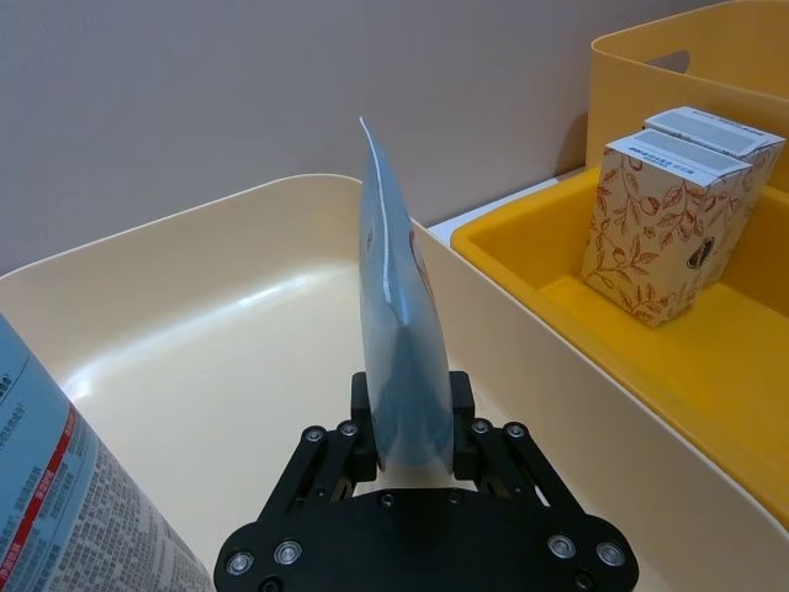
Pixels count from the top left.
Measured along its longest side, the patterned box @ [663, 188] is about 10 centimetres.
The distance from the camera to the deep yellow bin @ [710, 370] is 27 centimetres.
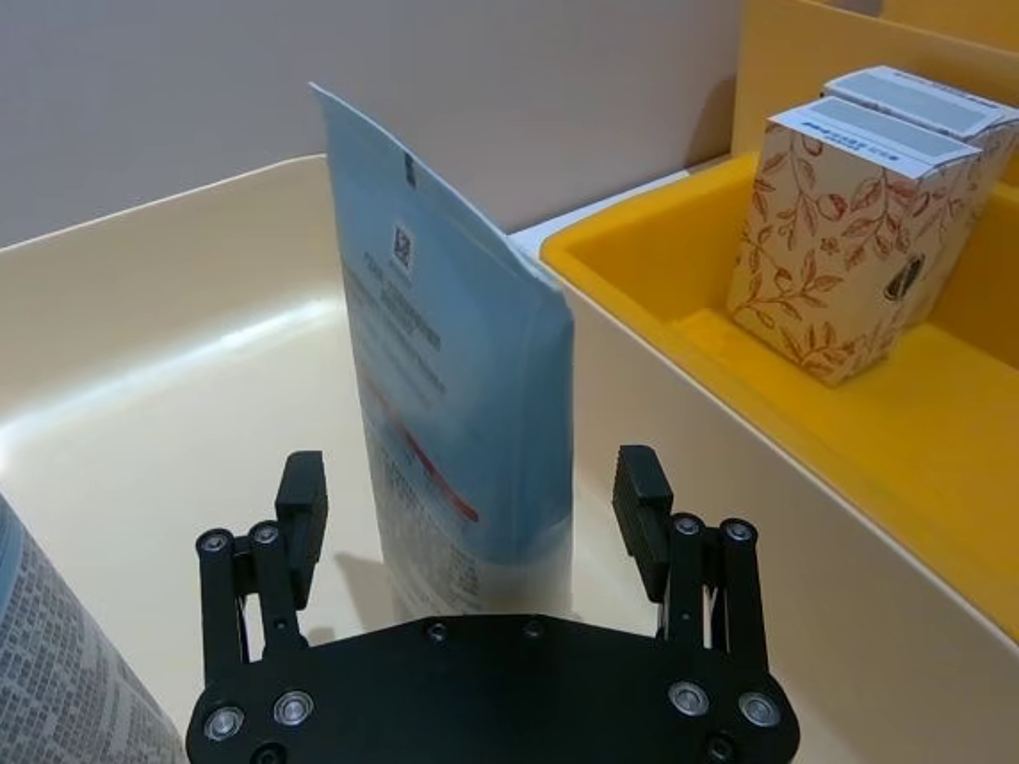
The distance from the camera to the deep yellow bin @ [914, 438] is 27 centimetres.
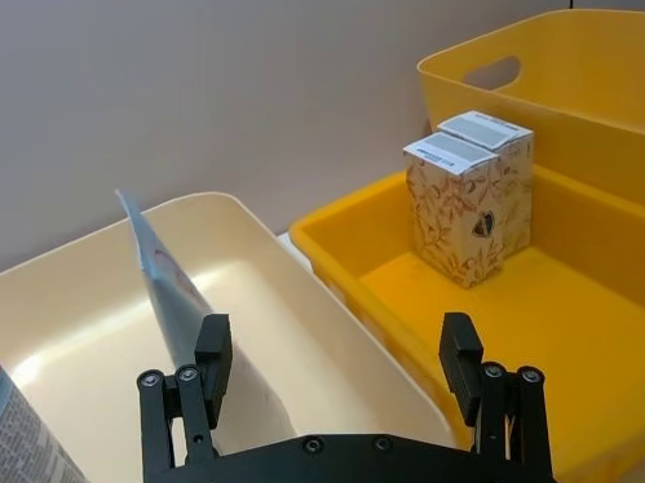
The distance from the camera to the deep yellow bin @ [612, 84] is 51 centimetres.
